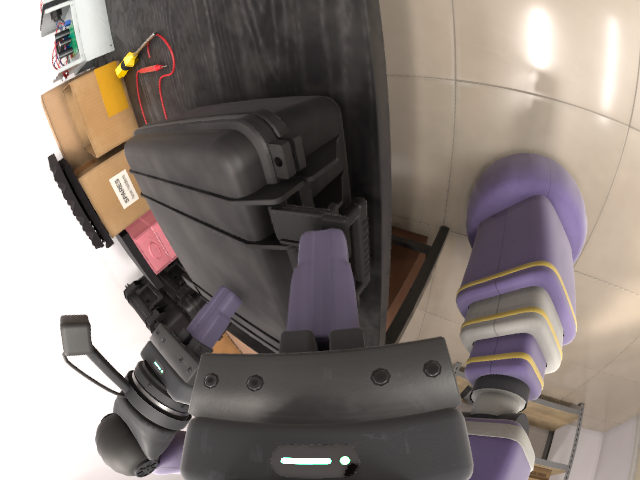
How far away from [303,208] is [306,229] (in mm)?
12

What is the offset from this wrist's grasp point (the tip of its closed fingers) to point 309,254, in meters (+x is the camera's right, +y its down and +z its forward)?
(-0.006, 0.004, -0.018)

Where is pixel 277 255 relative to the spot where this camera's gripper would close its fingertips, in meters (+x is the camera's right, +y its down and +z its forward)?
(-0.029, 0.008, 0.045)

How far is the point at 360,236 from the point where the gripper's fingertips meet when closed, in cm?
11.0

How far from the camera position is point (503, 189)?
643 millimetres

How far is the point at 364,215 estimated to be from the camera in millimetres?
225

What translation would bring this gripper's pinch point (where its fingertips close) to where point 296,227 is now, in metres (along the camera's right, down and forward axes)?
(-0.014, -0.008, 0.012)

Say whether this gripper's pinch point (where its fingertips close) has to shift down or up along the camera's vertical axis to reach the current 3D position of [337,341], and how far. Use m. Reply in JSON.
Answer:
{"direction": "down", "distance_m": 0.029}

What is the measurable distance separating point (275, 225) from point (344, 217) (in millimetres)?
43

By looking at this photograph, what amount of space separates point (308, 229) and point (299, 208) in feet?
0.040

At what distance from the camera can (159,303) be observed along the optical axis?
71.2cm

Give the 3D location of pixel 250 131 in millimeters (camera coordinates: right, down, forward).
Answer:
(-36, -56, 132)

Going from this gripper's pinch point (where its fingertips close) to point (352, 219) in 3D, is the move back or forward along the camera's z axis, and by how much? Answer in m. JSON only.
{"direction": "forward", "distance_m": 0.080}

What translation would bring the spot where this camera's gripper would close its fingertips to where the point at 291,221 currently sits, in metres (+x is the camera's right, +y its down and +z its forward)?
(-0.017, -0.011, 0.010)

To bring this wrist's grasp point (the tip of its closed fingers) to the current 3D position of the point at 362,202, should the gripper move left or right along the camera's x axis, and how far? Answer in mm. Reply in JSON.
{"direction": "right", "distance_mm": 32}

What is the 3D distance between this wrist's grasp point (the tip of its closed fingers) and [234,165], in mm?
60

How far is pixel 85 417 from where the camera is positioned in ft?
2.252

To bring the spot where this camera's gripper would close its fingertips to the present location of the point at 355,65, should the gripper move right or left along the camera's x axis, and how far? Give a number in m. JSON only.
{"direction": "right", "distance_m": 0.024}

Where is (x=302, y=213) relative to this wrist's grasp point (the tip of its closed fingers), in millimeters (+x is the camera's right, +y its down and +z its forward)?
(-10, -14, 1)

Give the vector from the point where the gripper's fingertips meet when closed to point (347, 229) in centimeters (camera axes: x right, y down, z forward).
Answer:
(1.1, -0.6, -0.5)
